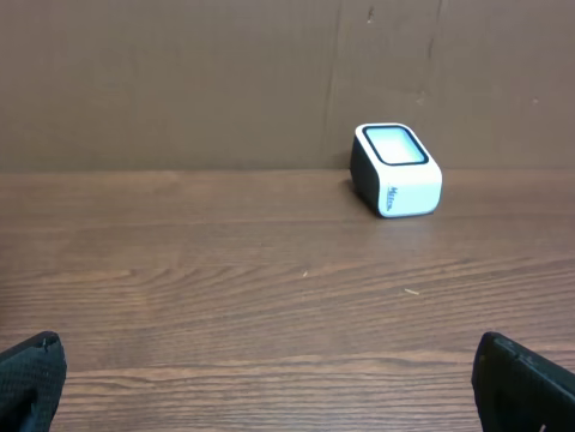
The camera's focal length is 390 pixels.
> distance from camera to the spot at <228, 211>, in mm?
499
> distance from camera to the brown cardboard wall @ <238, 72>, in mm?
562
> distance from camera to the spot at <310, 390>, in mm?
281
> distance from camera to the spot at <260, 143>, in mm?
616
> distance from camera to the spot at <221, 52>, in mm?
545
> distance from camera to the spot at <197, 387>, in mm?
276
